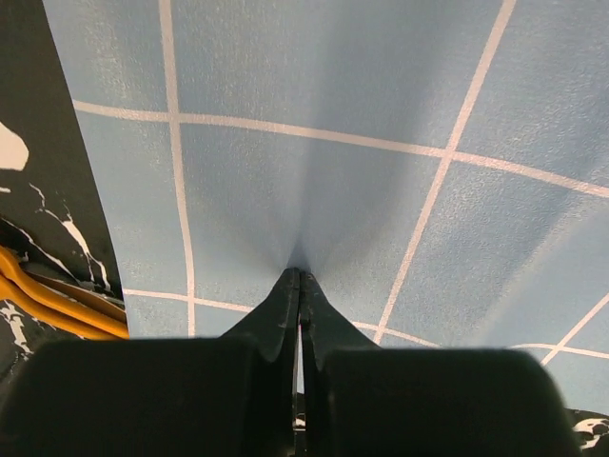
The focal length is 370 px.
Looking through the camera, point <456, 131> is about 11 centimetres away.
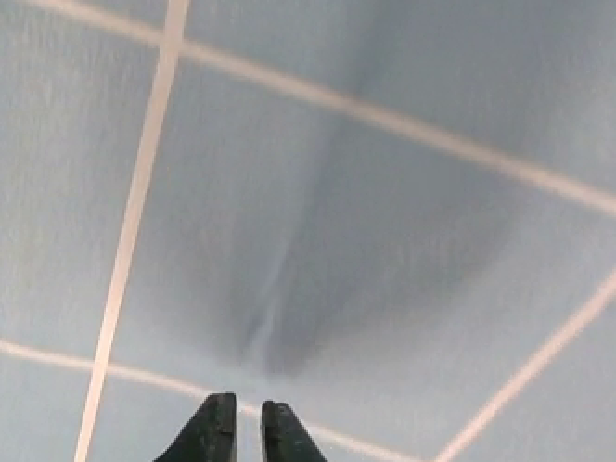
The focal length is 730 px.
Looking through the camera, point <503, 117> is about 11 centimetres away.
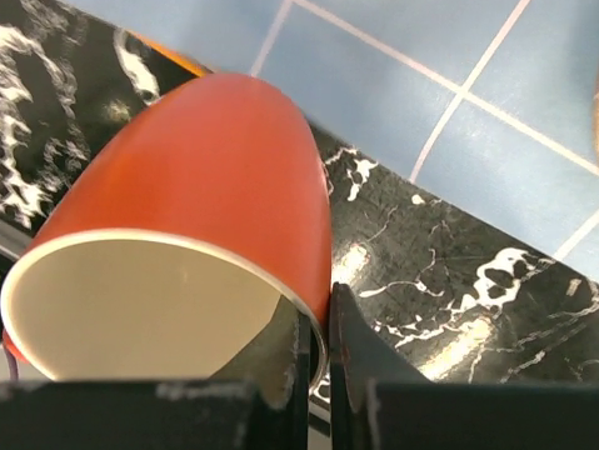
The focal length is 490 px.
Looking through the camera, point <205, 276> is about 17 centimetres away.
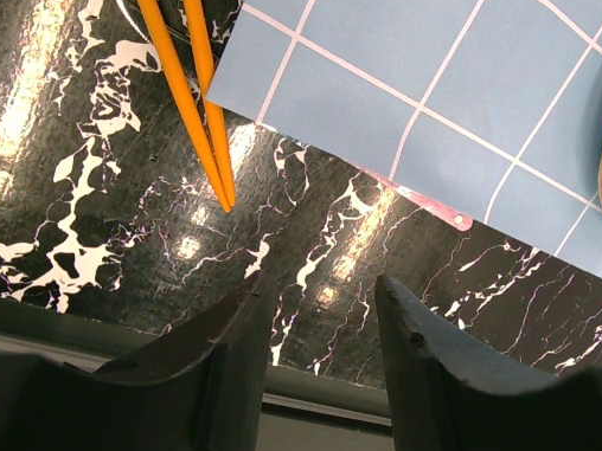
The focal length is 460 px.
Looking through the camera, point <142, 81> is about 22 centimetres away.
